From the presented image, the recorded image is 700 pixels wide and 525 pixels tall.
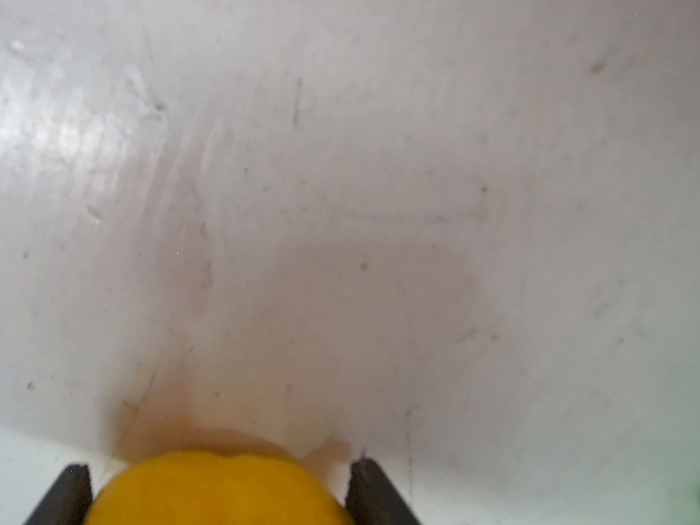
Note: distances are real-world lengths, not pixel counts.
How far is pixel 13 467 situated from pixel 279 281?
0.242ft

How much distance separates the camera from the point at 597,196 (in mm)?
89

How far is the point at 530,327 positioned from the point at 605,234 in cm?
1.9

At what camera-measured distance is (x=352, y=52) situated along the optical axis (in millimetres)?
71

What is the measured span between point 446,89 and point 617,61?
0.075 feet

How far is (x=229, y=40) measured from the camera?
66 millimetres

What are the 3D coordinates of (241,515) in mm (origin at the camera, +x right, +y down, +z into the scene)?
(-16, 34, 74)

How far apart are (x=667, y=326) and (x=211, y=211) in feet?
0.262

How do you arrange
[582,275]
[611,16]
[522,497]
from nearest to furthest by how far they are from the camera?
[611,16] < [582,275] < [522,497]

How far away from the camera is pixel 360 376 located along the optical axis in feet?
0.326

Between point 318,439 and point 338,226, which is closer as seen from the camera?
point 338,226

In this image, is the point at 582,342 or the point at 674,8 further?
the point at 582,342

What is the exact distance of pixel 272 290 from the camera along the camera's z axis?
8.8 centimetres

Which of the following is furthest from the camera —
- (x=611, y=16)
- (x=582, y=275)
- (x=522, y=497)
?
(x=522, y=497)

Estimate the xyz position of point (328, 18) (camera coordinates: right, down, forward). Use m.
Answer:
(-0.003, -0.032, 0.068)

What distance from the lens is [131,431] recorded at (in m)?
0.099

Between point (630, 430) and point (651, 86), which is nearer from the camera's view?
point (651, 86)

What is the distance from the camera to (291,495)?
0.080m

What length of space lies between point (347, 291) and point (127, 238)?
1.54 inches

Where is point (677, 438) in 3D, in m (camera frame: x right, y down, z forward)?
(0.058, 0.030, 0.117)

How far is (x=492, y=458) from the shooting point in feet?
0.373

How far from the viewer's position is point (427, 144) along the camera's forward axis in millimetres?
79

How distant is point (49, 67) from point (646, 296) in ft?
0.336
